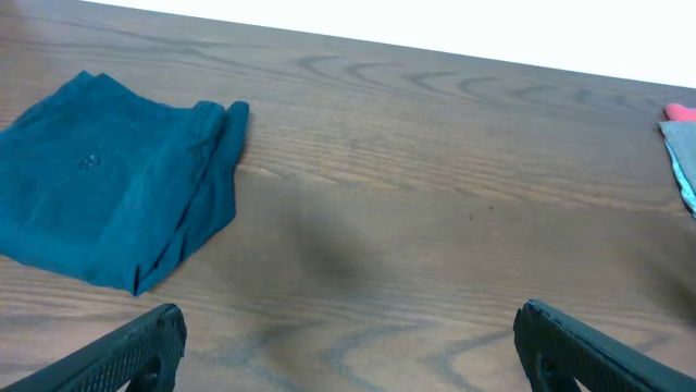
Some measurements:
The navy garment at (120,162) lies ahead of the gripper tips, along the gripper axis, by 12 inches.
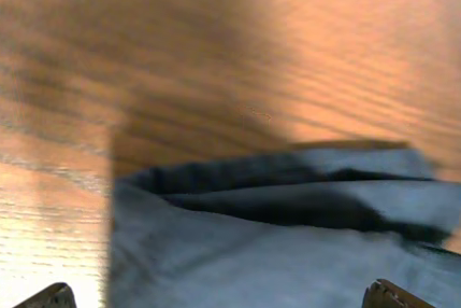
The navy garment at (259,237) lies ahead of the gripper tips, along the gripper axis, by 4 inches.
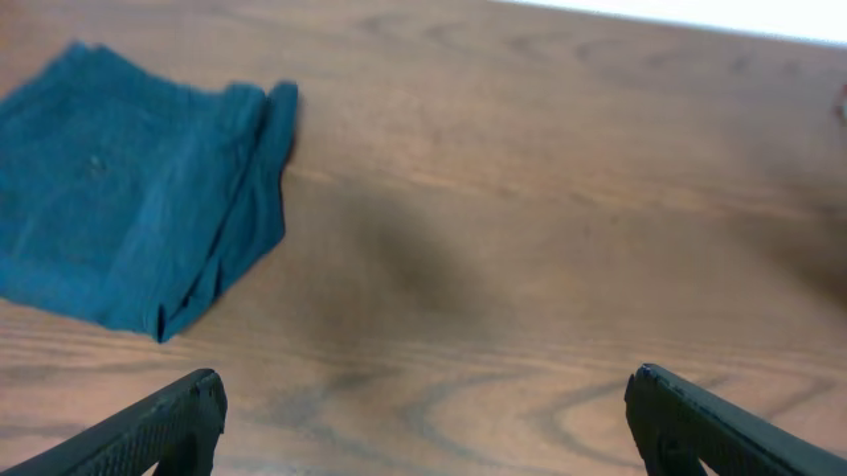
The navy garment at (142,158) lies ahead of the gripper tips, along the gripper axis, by 12 inches.
